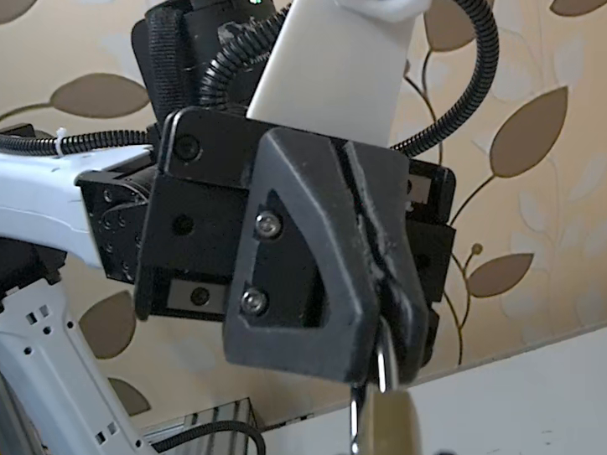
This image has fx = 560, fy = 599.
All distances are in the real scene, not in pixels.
est. distance pixel 541,433 to pixel 176,167: 62.9 cm.
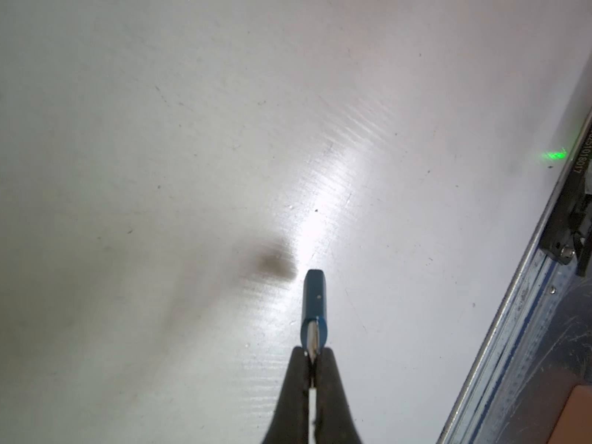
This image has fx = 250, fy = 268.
est. distance pixel 463,277 to pixel 112,282: 23.9 cm.
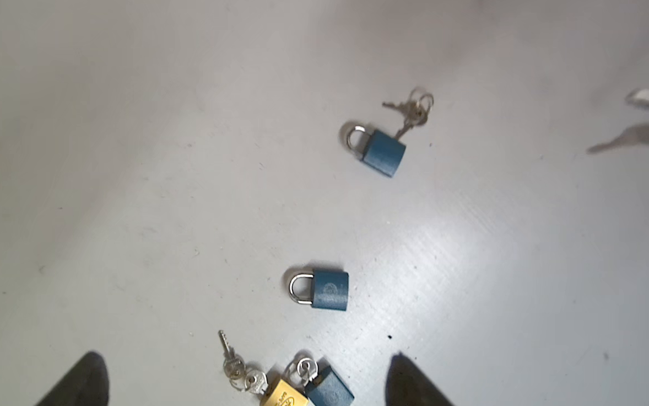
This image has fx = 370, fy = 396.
est. distance pixel 232,9 to pixel 87,17: 10.4 cm.
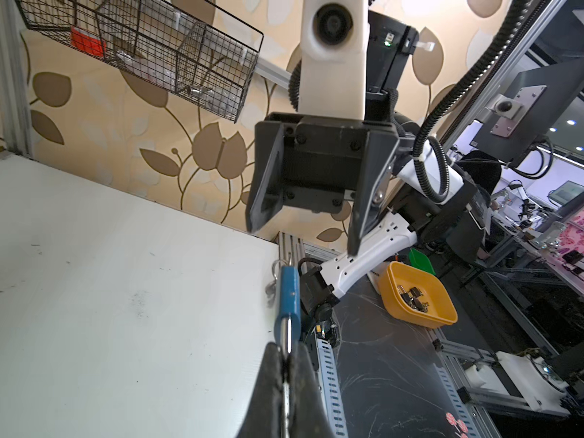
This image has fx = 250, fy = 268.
est. distance pixel 90,105 to pixel 469,104: 94.8 cm.
